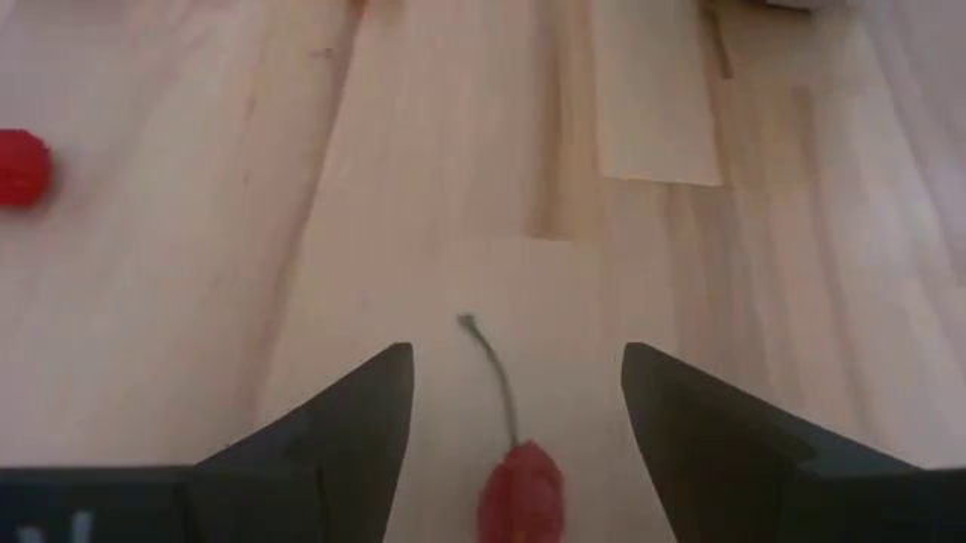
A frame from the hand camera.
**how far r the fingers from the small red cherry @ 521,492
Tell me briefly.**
About 3.3 centimetres from the small red cherry @ 521,492.

